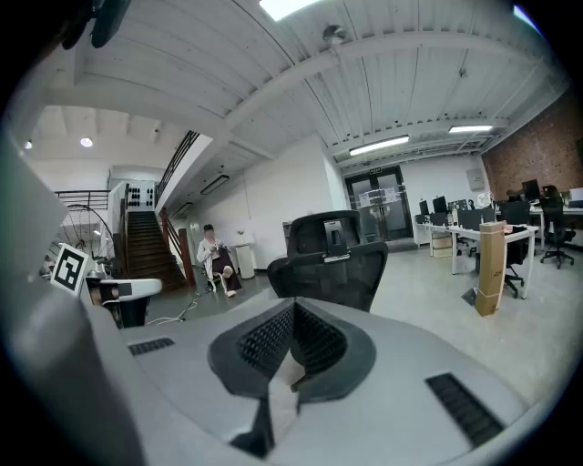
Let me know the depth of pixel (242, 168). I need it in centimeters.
Depth: 322.0 cm.

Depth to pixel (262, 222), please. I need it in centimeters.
About 303.3 cm from the camera.

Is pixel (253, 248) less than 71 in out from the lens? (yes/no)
no

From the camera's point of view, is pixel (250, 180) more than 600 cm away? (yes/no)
no

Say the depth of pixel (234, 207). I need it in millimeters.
The depth is 3476 mm.

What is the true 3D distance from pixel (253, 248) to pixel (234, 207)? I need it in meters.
Roughly 1.222 m in a straight line.

